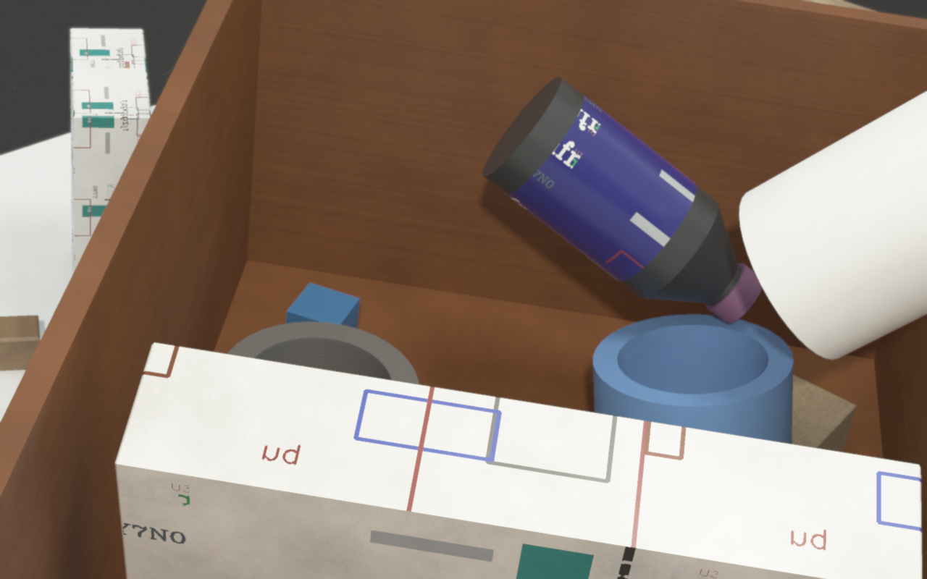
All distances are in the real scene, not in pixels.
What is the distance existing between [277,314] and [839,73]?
34.4cm

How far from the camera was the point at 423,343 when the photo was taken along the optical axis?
112.9 centimetres

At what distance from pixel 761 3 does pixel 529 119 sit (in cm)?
15.0

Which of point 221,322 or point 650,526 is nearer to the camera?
point 650,526

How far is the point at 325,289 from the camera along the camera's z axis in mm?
1108

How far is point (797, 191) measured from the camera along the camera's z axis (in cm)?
90.6

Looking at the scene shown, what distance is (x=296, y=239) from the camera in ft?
3.82

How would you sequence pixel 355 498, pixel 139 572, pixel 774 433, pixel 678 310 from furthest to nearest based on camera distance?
pixel 678 310
pixel 774 433
pixel 139 572
pixel 355 498

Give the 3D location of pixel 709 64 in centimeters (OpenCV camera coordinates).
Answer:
(13.3, -12.2, 106.6)

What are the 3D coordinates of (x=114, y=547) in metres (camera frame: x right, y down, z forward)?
(-0.159, 0.118, 0.898)

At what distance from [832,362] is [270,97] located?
36.2cm

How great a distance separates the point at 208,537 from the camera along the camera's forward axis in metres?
0.76

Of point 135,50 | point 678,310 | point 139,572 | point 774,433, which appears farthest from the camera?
point 678,310

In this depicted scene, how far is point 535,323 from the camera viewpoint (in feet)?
3.79

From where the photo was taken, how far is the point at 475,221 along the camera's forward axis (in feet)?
3.75

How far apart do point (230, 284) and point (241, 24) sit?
172mm

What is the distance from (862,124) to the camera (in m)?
1.08

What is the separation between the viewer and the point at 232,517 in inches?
29.50

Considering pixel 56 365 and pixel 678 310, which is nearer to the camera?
pixel 56 365

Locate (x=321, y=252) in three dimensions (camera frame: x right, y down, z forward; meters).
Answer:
(-0.084, -0.022, 1.167)

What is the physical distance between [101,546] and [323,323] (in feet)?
0.74

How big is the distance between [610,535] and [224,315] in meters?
0.44
